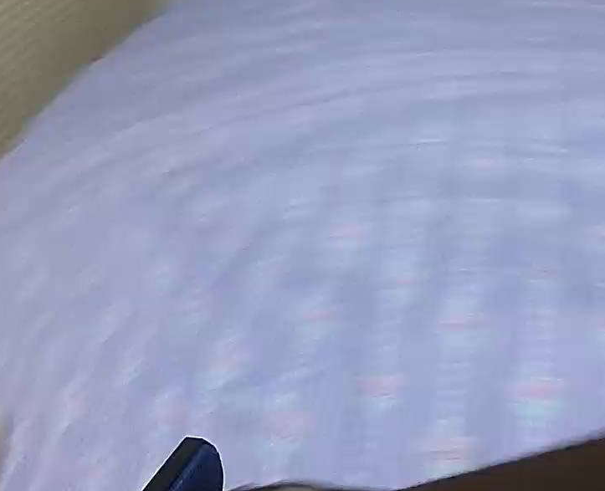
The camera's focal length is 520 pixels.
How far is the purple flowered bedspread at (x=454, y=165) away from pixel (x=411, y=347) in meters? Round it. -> 0.19 m
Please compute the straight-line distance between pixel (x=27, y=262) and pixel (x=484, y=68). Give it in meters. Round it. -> 0.56 m
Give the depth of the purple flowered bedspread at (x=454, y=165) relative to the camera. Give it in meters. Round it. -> 0.43 m
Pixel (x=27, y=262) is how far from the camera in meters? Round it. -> 0.53 m
